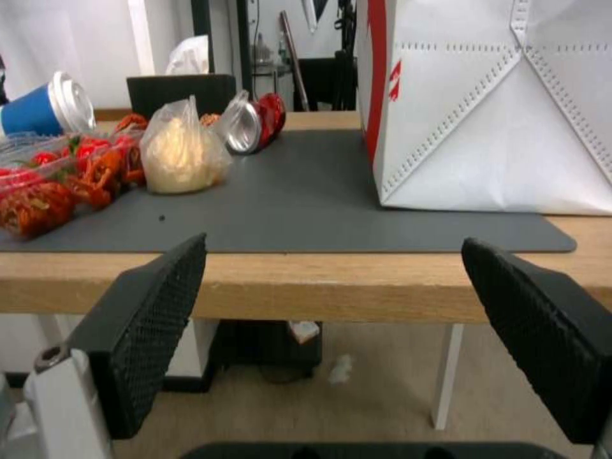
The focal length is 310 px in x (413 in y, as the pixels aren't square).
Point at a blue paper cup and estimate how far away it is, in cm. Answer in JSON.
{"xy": [56, 109], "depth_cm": 49.8}
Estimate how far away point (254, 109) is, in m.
0.43
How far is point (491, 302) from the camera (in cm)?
10.7
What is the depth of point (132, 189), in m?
0.34
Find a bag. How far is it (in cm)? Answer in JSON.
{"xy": [185, 157], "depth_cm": 31.3}
